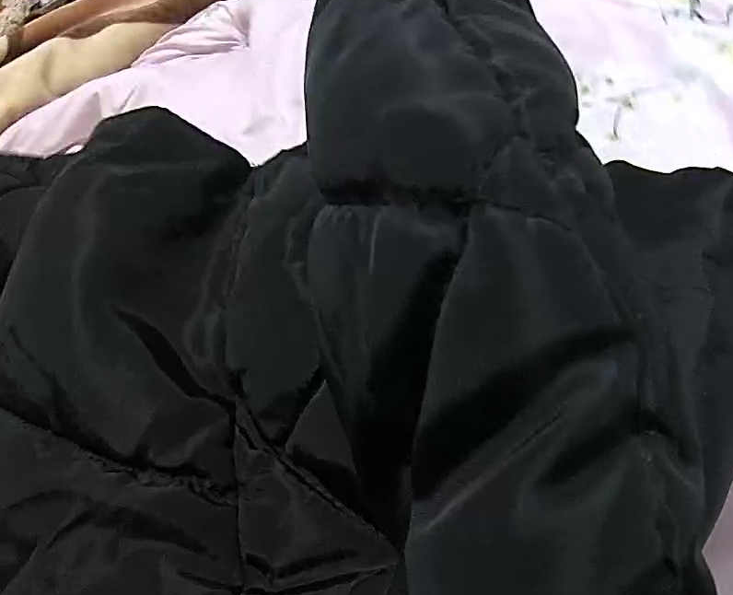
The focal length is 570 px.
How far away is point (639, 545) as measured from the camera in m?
0.065

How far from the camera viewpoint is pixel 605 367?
0.078 metres

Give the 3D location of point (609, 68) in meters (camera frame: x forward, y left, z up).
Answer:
(0.431, -0.195, 0.206)

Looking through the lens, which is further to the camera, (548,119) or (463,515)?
(548,119)

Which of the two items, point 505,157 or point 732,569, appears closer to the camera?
point 505,157

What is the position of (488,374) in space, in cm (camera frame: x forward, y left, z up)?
(8.5, -1.9, -1.2)

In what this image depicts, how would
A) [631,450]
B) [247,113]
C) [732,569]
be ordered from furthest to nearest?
[247,113], [732,569], [631,450]

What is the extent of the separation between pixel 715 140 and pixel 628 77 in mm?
111

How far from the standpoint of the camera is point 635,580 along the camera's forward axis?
62 mm

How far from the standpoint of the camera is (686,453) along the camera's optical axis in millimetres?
72

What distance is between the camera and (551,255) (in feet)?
0.292

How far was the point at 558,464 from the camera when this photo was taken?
0.075 meters

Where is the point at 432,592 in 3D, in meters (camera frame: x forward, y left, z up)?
(0.074, -0.008, -0.042)

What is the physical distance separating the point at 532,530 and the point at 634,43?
505 mm

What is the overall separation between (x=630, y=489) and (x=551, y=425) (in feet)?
0.050

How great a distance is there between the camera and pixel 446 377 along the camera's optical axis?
8.8 cm

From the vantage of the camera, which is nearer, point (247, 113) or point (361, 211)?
point (361, 211)

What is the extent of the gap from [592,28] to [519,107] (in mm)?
469

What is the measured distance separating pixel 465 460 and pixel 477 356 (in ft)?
0.053

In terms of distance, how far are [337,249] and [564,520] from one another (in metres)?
0.071

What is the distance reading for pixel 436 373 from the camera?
0.293 feet

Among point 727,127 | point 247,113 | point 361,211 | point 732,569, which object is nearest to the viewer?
point 361,211

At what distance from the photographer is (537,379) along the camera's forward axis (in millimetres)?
82
